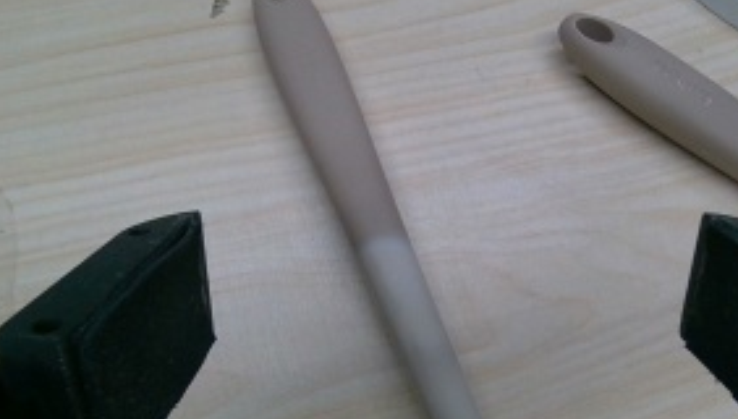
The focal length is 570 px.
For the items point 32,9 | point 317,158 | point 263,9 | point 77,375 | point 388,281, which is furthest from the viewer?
point 32,9

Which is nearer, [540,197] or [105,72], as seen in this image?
[540,197]

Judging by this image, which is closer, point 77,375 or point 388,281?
point 77,375

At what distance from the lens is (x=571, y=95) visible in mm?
198

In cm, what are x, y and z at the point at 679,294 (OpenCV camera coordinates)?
(9.4, 2.6, 16.4)

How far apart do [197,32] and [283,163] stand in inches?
2.63

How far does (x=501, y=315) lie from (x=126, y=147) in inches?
5.35

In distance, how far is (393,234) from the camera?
162mm

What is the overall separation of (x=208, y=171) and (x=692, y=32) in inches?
7.19

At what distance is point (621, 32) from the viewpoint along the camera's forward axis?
0.189 metres

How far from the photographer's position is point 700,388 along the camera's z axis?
152 mm

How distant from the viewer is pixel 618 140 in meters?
0.189

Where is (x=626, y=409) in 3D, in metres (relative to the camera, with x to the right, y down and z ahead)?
(0.072, 0.056, 0.151)

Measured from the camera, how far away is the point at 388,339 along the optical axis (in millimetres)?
165

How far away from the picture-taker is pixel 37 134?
0.203m

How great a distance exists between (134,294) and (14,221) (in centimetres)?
13.9

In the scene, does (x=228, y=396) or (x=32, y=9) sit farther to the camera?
(x=32, y=9)

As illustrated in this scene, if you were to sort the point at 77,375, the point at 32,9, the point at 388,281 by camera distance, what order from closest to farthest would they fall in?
the point at 77,375
the point at 388,281
the point at 32,9

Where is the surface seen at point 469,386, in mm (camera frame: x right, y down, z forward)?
(29, 50, 157)

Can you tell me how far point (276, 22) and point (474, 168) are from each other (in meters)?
0.085

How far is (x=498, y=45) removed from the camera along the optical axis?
0.209m

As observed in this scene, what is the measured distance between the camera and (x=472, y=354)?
6.33 inches

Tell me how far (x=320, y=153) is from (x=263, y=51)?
0.058 m
